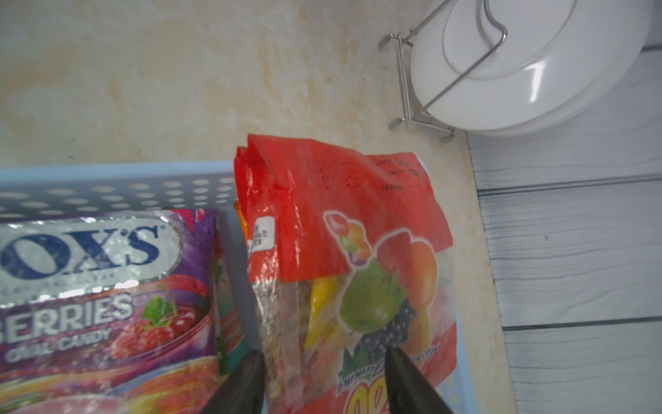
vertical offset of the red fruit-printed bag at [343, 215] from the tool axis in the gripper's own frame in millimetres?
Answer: up: 46
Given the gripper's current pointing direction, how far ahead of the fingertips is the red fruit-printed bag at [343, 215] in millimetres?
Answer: 27
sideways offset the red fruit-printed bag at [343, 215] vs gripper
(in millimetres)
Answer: right: 7
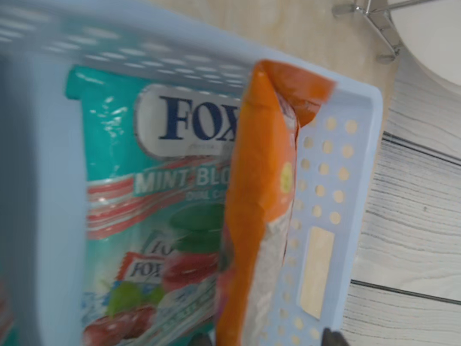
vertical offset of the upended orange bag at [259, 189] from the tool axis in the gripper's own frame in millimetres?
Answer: up: 50
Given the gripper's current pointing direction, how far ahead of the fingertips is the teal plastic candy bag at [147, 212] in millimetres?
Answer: 52
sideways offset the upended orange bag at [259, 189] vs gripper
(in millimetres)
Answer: left: 3
